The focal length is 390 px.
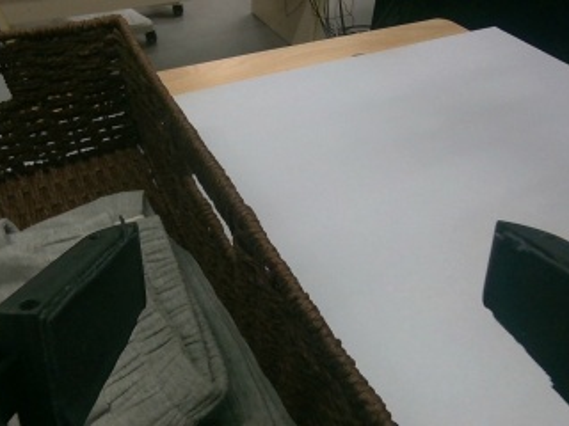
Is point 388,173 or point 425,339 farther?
point 388,173

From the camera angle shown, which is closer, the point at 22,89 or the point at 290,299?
the point at 290,299

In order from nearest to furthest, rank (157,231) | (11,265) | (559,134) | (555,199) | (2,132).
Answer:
(11,265), (157,231), (2,132), (555,199), (559,134)

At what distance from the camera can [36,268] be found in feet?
0.727

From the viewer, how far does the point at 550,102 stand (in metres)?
0.495

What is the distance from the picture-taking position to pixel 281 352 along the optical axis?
0.182m

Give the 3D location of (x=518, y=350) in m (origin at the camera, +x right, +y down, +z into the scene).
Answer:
(0.161, 0.095, 0.266)

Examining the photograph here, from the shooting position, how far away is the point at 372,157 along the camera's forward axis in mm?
396

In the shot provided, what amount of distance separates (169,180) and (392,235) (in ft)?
0.612

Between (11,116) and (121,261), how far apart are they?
301 millimetres

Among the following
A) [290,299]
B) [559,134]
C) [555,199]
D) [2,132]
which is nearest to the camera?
[290,299]

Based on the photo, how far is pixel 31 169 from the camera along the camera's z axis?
33.4cm

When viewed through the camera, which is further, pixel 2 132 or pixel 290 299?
pixel 2 132

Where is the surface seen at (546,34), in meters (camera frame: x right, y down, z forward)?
(0.781, -0.533, 1.152)

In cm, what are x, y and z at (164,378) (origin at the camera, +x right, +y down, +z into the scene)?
(-5.9, 8.2, 18.9)

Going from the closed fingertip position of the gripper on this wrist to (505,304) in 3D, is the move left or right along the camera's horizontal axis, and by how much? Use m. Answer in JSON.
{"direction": "right", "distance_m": 0.041}

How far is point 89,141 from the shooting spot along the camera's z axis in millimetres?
350

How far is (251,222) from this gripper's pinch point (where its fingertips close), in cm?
5.7

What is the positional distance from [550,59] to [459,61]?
5.86 inches

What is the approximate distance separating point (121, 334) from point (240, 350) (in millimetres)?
164

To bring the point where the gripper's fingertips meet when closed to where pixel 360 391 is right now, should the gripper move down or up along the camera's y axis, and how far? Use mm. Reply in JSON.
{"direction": "down", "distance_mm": 50}

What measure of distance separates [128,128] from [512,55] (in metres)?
0.555

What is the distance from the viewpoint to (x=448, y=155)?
407 millimetres

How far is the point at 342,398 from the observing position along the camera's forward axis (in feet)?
0.452

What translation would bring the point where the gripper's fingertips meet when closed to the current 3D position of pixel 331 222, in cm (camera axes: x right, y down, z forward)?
(3.2, 0.1, 22.0)

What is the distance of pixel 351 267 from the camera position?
0.997ft

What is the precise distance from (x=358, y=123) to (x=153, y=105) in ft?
0.813
